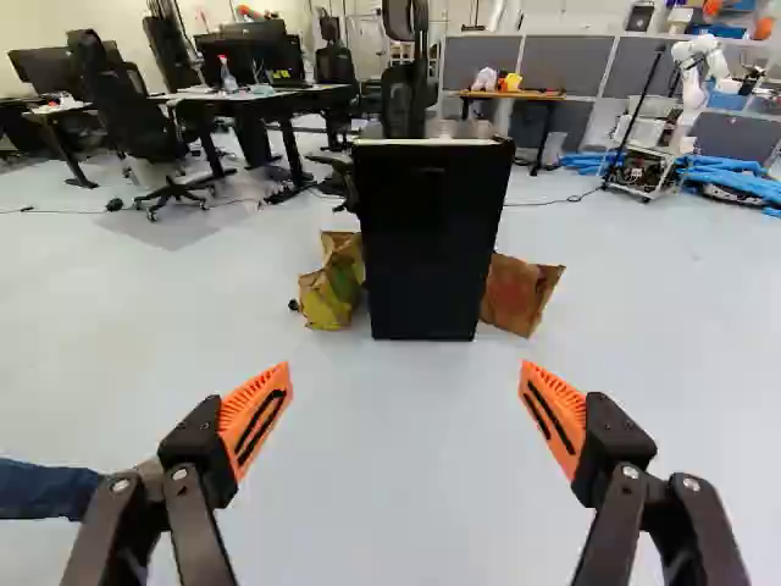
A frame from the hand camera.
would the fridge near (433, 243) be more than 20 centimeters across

Yes.

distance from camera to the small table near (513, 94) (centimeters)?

Roughly 272.8 centimeters from the viewpoint.

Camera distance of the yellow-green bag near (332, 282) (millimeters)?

About 1350 millimeters.

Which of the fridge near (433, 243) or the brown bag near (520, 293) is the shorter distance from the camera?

The fridge sits closer.

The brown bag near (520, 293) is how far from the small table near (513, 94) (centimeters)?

roughly 245.6 centimeters

